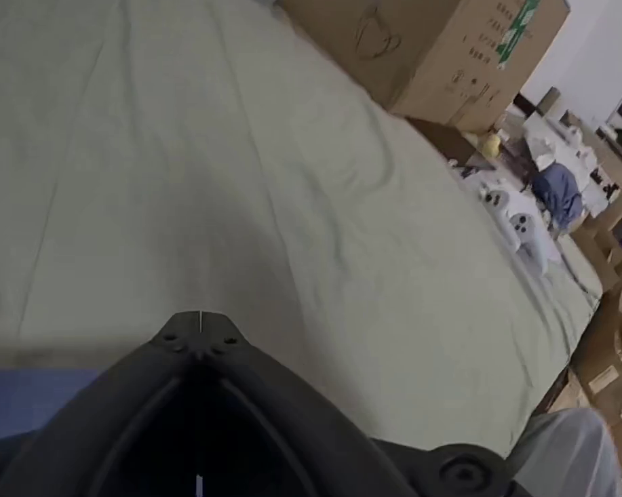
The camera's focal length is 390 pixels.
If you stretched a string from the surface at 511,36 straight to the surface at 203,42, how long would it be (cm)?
~74.5 centimetres
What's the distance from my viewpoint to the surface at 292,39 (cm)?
~82.6 centimetres
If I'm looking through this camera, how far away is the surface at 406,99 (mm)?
~799 millimetres
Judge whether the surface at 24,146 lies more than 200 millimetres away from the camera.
yes
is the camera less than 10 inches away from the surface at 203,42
no
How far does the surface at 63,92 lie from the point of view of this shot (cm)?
~34.1 centimetres
